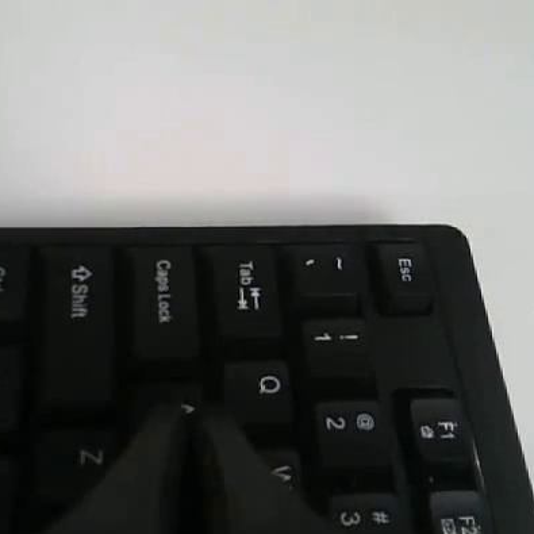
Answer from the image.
To grasp the key at <77, 361>, the gripper must open about 1.5 cm.
From the lens, the keyboard is about 14.1 cm away.
